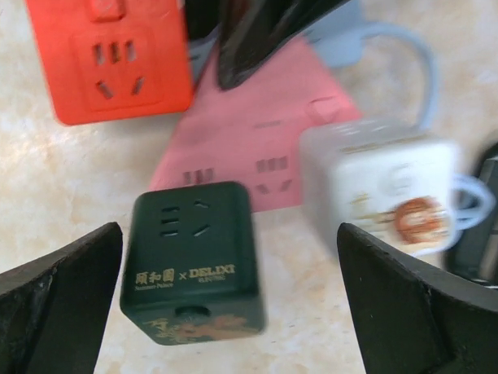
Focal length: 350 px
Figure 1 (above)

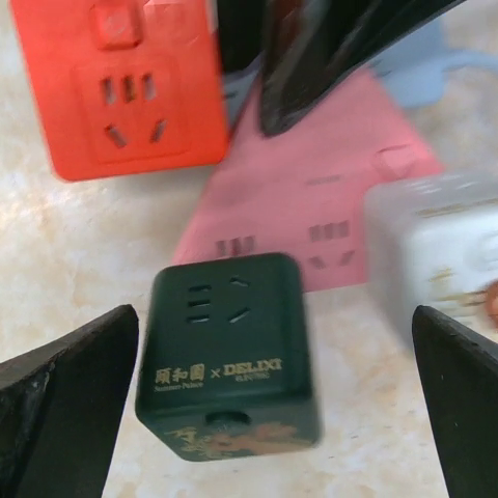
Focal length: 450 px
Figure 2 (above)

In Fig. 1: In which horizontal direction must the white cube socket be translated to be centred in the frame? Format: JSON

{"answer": "left"}

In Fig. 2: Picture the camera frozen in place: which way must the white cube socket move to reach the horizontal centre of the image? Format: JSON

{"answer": "left"}

